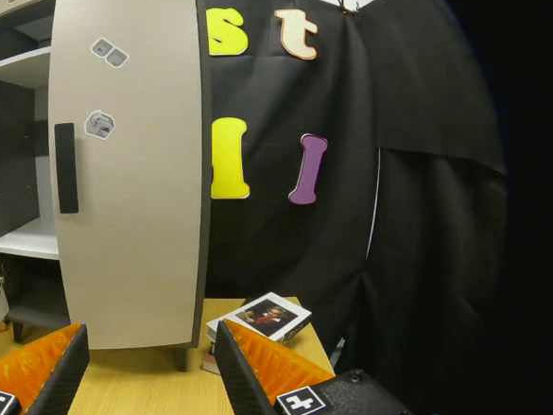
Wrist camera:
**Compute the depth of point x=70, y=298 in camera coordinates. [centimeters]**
Relative to the camera, point x=70, y=298 sits at a depth of 37.2 centimeters.

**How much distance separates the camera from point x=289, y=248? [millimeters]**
Point x=289, y=248 has a depth from the camera of 1067 millimeters.

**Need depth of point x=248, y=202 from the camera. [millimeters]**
Looking through the camera, point x=248, y=202 is about 981 millimeters away.

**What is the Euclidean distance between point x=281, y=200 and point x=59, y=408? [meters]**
The real-world distance between point x=281, y=200 and point x=59, y=408 is approximately 0.971 meters.

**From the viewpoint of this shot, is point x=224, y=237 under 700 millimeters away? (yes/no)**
No.

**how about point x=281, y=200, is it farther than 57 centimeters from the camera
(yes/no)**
Yes.

